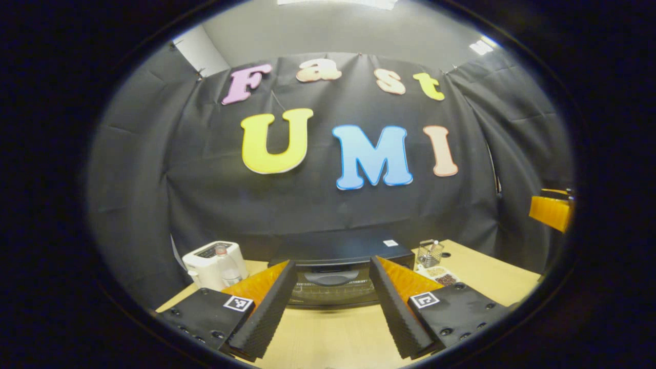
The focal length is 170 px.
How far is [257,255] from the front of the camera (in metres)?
0.705

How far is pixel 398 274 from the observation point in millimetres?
106

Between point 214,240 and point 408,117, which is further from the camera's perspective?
point 408,117

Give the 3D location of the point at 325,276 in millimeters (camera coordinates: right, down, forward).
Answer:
(-7, 207, 294)

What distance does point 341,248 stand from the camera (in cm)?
39.2

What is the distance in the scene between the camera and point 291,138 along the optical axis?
2.365 feet

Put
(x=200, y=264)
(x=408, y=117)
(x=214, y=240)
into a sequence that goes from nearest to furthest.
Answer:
(x=200, y=264), (x=214, y=240), (x=408, y=117)

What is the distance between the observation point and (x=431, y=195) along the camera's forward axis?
0.747m

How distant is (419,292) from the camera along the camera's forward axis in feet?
0.237

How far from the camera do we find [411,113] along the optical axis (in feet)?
2.579

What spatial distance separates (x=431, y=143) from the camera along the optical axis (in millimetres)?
775

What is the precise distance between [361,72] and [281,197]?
972mm

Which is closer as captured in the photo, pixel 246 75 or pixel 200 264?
pixel 200 264

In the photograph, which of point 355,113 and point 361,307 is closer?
point 361,307

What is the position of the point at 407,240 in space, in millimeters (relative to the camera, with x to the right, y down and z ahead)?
(406, 302, 733)

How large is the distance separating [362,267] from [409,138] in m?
0.772

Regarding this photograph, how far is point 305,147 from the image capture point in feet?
2.386

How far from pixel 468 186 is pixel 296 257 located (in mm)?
1069

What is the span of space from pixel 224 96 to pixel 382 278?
1.165 m

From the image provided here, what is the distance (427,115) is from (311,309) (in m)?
1.211

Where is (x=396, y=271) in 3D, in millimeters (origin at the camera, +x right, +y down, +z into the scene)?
(57, 80, 113)

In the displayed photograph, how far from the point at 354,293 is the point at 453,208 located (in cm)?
81.8

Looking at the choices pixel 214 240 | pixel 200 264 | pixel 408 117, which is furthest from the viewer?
pixel 408 117
